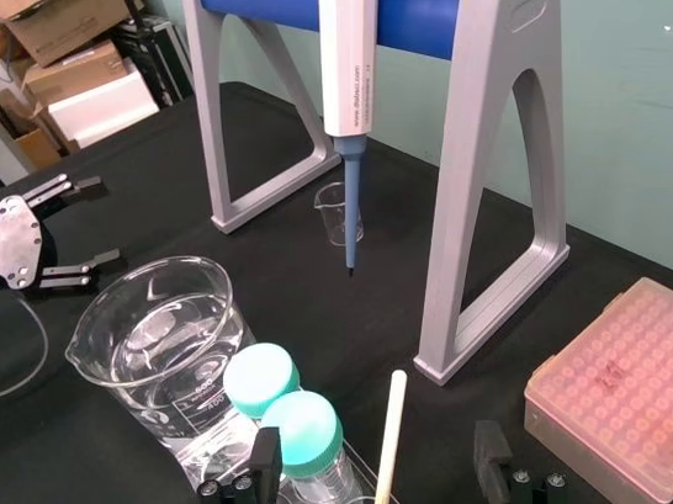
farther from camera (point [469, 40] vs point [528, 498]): point [469, 40]
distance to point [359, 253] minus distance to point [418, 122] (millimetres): -495
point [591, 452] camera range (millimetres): 249
